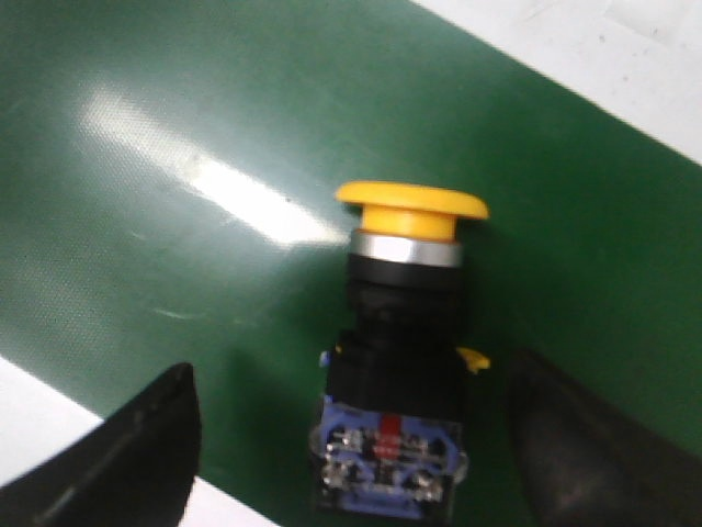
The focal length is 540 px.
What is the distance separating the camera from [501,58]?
155mm

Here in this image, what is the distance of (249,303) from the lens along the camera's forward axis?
0.15 m

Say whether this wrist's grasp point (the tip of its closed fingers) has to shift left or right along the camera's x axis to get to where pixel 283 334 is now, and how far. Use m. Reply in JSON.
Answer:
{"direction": "left", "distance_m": 0.021}

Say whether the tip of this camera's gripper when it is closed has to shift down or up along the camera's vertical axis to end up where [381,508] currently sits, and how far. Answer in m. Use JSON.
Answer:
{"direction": "down", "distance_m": 0.025}

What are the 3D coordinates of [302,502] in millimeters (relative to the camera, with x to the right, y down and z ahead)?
(-13, 71, 153)

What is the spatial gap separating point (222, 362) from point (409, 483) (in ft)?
0.21

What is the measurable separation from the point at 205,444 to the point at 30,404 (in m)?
0.05

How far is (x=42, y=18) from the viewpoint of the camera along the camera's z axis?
0.16 m

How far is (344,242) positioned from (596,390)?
82mm

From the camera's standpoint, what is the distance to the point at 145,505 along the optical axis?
8.7 centimetres

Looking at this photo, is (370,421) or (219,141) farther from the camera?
(219,141)

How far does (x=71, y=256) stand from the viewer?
155 mm

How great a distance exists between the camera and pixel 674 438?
153 millimetres

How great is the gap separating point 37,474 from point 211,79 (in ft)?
0.38

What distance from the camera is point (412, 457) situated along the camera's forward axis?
0.12m

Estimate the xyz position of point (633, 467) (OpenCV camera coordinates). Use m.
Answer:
(0.038, 0.028, 0.072)

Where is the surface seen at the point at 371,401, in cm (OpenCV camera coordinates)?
(0.5, 3.3, 11.9)

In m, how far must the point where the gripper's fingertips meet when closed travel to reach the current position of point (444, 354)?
0.02

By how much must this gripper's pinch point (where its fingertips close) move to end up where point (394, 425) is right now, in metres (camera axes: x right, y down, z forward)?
(0.007, 0.006, 0.003)

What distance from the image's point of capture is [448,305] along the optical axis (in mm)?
126

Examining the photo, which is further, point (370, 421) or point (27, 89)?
point (27, 89)

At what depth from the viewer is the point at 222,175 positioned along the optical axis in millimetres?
155

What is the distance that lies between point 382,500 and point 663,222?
0.356 feet

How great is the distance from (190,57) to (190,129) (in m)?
0.02

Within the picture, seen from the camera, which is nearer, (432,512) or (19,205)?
(432,512)
